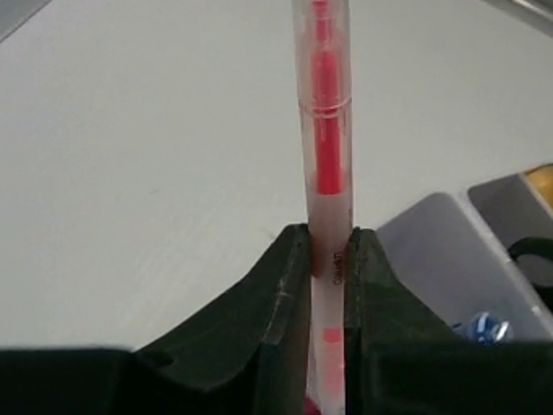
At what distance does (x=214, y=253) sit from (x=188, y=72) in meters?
0.129

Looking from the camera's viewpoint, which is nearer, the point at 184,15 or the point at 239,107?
the point at 239,107

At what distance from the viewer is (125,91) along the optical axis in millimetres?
406

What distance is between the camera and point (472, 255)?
0.242m

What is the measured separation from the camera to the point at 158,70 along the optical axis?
16.40 inches

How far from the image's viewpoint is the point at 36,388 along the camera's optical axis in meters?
0.035

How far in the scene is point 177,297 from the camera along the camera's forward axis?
0.351 meters

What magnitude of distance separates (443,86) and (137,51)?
0.211 meters

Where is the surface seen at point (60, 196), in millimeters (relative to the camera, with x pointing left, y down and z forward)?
(119, -7, 370)

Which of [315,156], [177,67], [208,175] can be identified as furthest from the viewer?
[177,67]

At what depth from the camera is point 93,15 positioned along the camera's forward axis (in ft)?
1.409

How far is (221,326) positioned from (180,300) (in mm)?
266

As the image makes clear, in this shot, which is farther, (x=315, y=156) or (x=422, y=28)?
(x=422, y=28)

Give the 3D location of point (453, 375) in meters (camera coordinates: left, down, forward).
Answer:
(-0.009, 0.009, 0.033)

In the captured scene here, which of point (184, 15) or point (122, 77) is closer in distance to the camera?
point (122, 77)

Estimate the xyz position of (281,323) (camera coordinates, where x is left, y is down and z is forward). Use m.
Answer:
(-0.001, 0.017, 0.093)

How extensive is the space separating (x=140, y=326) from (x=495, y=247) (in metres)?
0.192

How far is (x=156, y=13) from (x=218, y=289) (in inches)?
7.92

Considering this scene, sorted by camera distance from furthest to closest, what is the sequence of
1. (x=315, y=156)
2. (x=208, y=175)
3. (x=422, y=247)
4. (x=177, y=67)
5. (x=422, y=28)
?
(x=422, y=28) → (x=177, y=67) → (x=208, y=175) → (x=422, y=247) → (x=315, y=156)

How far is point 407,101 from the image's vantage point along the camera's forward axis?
0.431 m

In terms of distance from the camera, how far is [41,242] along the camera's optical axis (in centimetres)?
35.7

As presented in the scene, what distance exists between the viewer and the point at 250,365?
7.3cm

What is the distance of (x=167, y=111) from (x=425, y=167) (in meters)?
0.168
